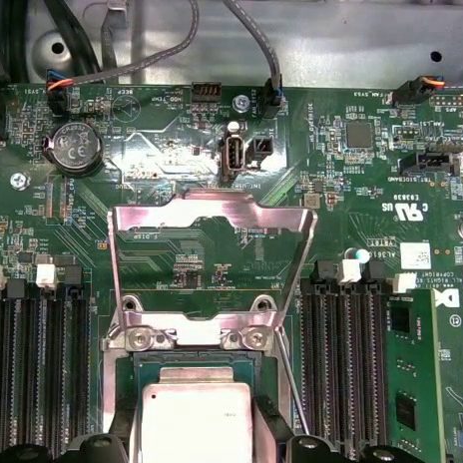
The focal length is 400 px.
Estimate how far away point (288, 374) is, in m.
0.159
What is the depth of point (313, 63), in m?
0.190
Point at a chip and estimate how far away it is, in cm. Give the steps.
Position in the image: (358, 132)
Edges: (346, 135), (371, 135)
Apparent size = 371 - 346 = 25 px
Actual size ≈ 1.1 cm
Depth = focal length * actual size / apparent size = 400 * 1.1 / 25 = 17.6 cm
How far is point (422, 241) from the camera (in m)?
0.169
